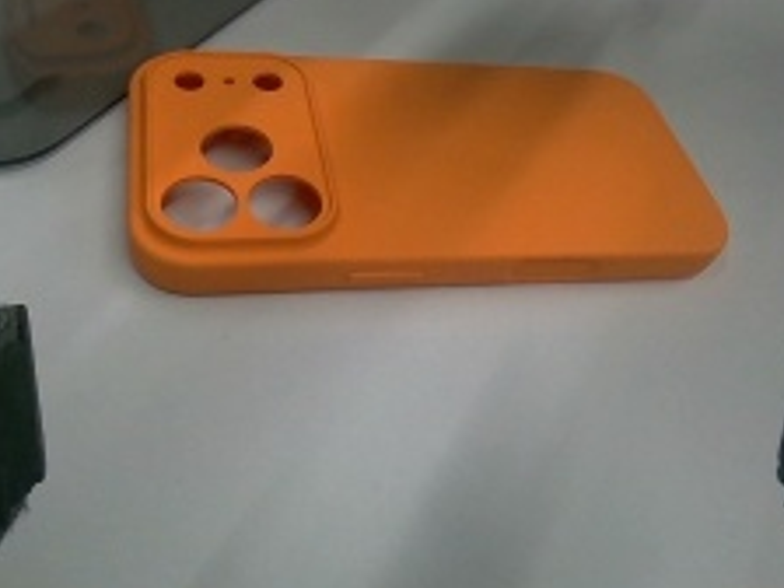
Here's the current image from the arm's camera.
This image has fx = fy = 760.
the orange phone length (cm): 15.2
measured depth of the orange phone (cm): 18.5
